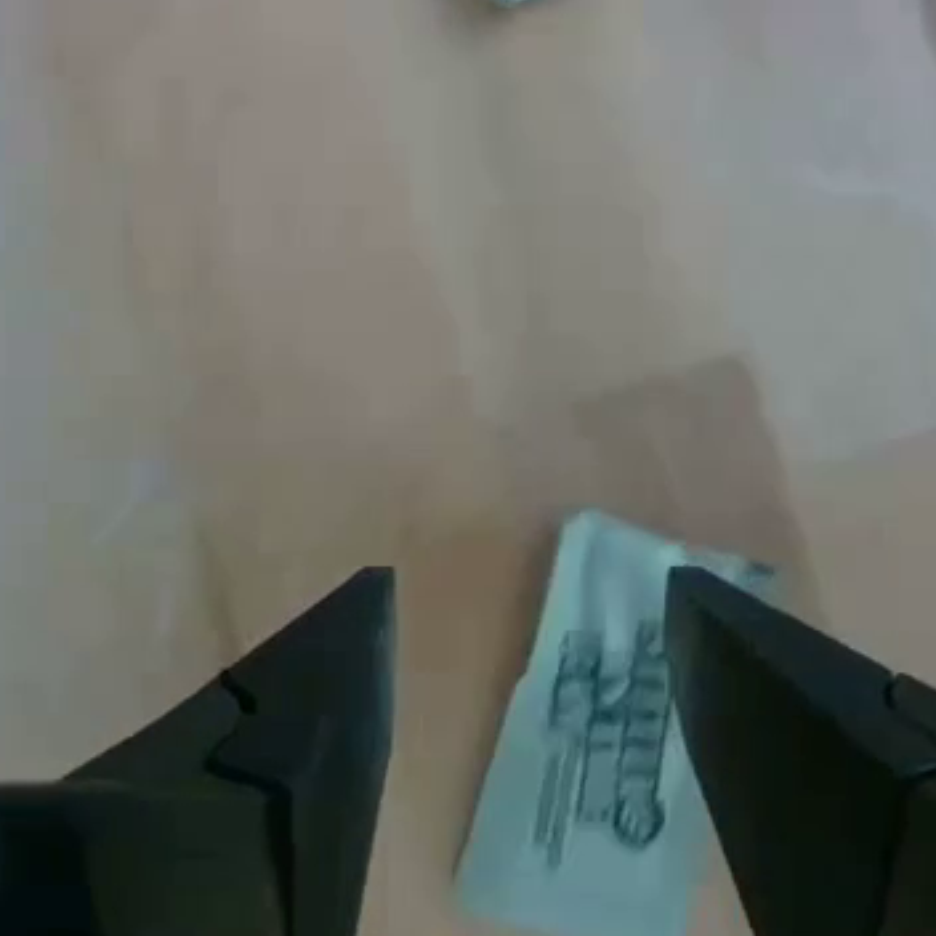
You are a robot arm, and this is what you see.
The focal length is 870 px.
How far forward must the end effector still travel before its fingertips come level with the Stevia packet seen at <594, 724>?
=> The fingertips would come level with the Stevia packet seen at <594, 724> after a forward move of 0.011 m.
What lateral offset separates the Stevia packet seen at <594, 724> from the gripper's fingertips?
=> The horizontal offset in the image from the tool tip to the Stevia packet seen at <594, 724> is 0.008 m right.
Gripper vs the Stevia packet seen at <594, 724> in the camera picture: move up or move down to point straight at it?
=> In the camera picture, the jaws need to travel toward the Stevia packet seen at <594, 724> by going down.
